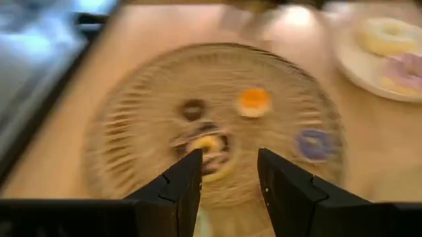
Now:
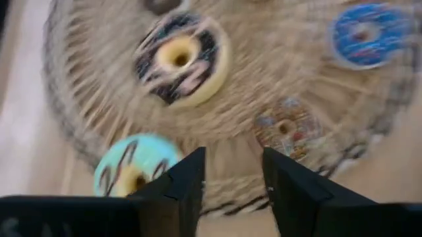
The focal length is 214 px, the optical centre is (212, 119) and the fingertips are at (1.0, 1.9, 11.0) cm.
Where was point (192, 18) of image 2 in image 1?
[217, 126]
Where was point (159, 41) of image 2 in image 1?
[191, 137]
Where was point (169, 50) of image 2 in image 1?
[199, 143]
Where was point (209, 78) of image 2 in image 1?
[226, 163]
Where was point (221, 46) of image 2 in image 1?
[235, 144]
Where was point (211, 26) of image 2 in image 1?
[228, 131]
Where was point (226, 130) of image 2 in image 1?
[234, 200]
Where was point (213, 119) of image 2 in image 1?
[225, 192]
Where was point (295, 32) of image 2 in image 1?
[273, 139]
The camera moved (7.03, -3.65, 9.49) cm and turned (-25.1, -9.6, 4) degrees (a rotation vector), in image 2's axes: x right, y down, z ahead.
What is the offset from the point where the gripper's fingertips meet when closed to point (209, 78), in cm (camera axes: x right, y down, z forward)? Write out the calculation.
Match in image 1: (226, 163)
Lens distortion: small
Without the rotation = (226, 163) rotated by (25.1, 9.6, -4) degrees = (263, 65)
Shift in x = 263 - 209 = 54 px
Pixels from centre = 263 - 212 = 51 px
Depth = (focal length * move right - pixels from centre * move ahead) / shift = (214 * 7.03 - 51 * 9.49) / 54 = (1504.42 - 483.99) / 54 = 1020.43 / 54 = 18.9 cm
Right of the camera = (x - centre x) * depth / focal length = (209 - 212) * 18.9 / 214 = -0.3 cm
Down from the camera = (y - centre y) * depth / focal length = (78 - 119) * 18.9 / 214 = -3.6 cm
Offset = (right, down, depth) - fingertips = (-0.3, -3.6, 18.9) - (1.0, 1.9, 11.0) = (-1.3, -5.5, 7.9) cm
If I closed now, would that point be between the fingertips? no
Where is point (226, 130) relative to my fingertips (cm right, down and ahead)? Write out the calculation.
Match in image 1: (234, 200)
Lens distortion: small
Without the rotation = (234, 200) rotated by (25.1, 9.6, -4) degrees = (271, 101)
Shift in x = 271 - 226 = 45 px
Pixels from centre = 271 - 212 = 59 px
Depth = (focal length * move right - pixels from centre * move ahead) / shift = (214 * 7.03 - 59 * 9.49) / 45 = (1504.42 - 559.91) / 45 = 944.51 / 45 = 21.0 cm
Right of the camera = (x - centre x) * depth / focal length = (226 - 212) * 21.0 / 214 = 1.4 cm
Down from the camera = (y - centre y) * depth / focal length = (130 - 119) * 21.0 / 214 = 1.1 cm
Offset = (right, down, depth) - fingertips = (1.4, 1.1, 21.0) - (1.0, 1.9, 11.0) = (0.4, -0.8, 10.0) cm
If I closed now, would that point be between the fingertips? no
